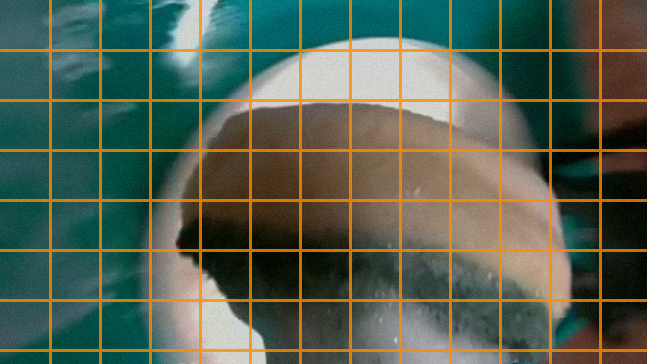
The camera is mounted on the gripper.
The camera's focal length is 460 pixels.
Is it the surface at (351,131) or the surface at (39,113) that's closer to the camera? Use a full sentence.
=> Of the two, the surface at (351,131) and the surface at (39,113), the one nearest the camera is the surface at (351,131).
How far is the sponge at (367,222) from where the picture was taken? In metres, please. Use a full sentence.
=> Relative to the camera, the sponge at (367,222) sits at a depth of 0.072 meters.
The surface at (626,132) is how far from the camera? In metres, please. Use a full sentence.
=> The z-distance from the camera to the surface at (626,132) is 0.222 meters.
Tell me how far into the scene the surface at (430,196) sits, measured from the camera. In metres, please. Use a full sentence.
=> Measured from the camera, the surface at (430,196) is 0.074 meters away.
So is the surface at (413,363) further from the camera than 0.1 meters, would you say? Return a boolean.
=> False
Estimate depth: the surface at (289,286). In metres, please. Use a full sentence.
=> Along the camera's viewing axis, the surface at (289,286) is 0.074 meters out.
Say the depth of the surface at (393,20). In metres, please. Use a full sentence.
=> By my estimate, the surface at (393,20) is 0.201 meters from the camera.
